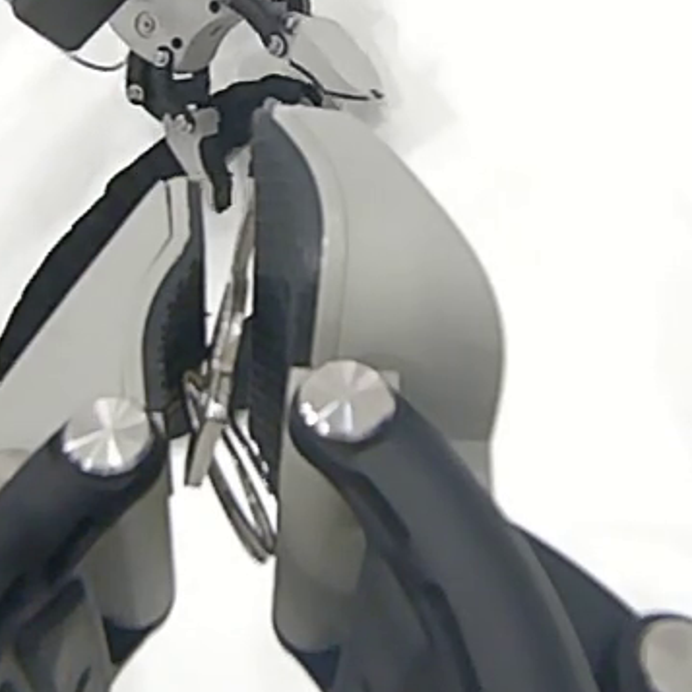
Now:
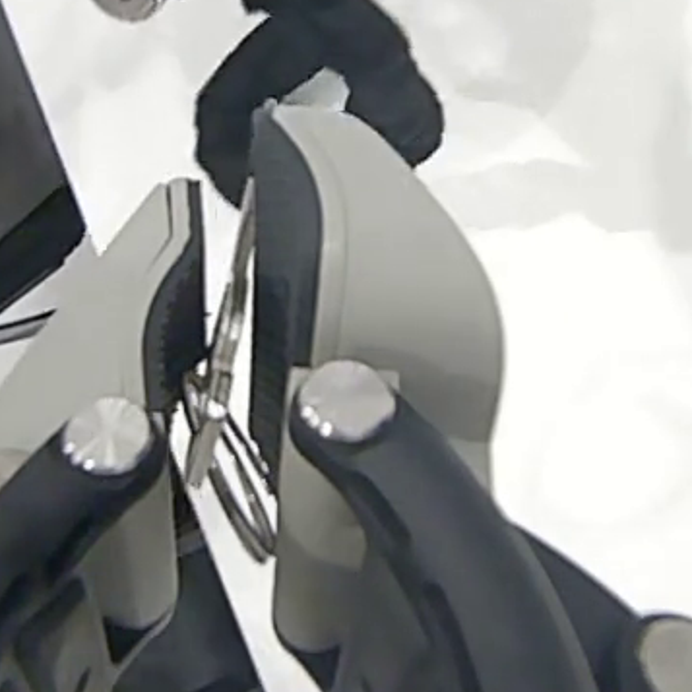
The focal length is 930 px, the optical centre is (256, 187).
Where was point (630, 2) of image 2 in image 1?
[494, 221]
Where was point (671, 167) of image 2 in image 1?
[533, 379]
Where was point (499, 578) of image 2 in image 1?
on the gripper
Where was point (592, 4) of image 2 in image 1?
[461, 223]
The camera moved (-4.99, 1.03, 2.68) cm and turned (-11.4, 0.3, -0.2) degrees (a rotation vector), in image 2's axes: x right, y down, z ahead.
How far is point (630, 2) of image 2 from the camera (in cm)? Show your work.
In image 1: (494, 221)
Lens distortion: too large to triangulate
Depth by eye ≈ 36.3 cm
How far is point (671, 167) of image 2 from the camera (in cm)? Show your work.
In image 1: (533, 379)
Lens distortion: too large to triangulate
Depth by eye ≈ 34.4 cm
